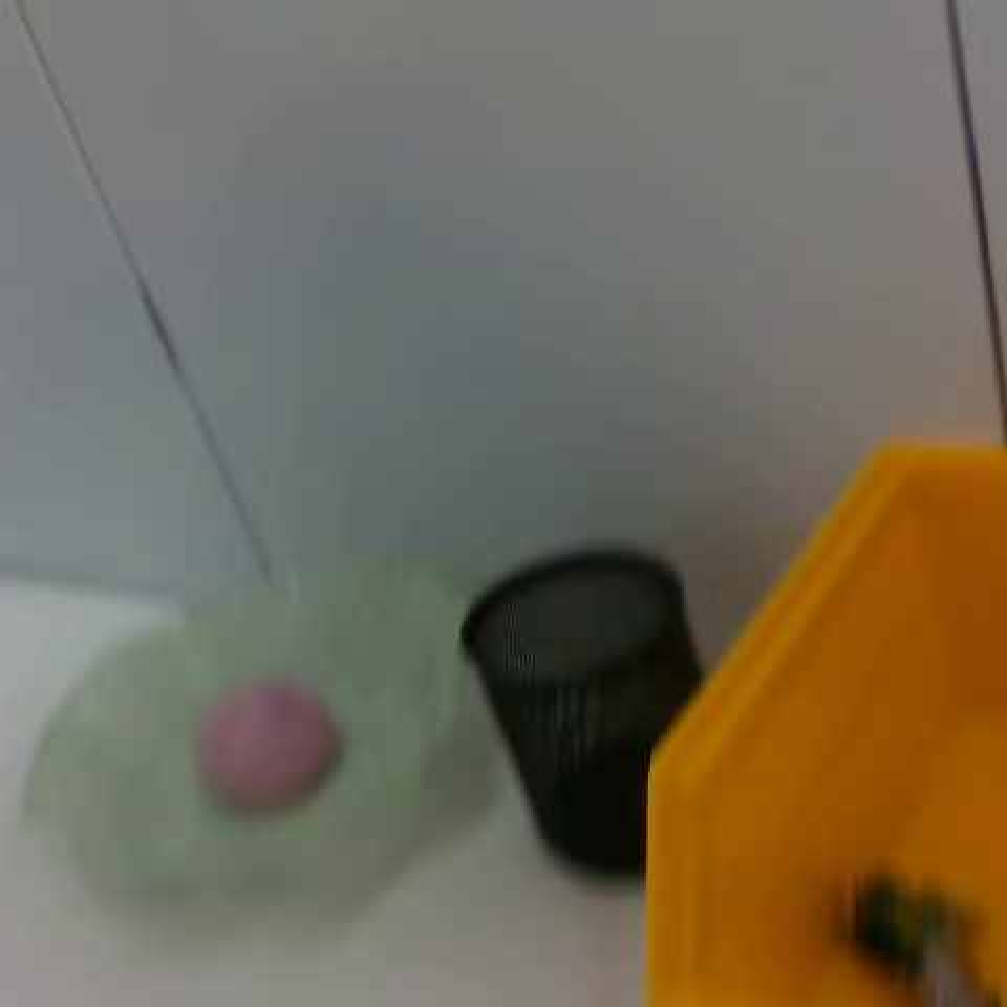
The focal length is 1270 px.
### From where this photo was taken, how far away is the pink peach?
0.565 m

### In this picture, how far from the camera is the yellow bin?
0.425 m

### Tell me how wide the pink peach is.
0.062 m

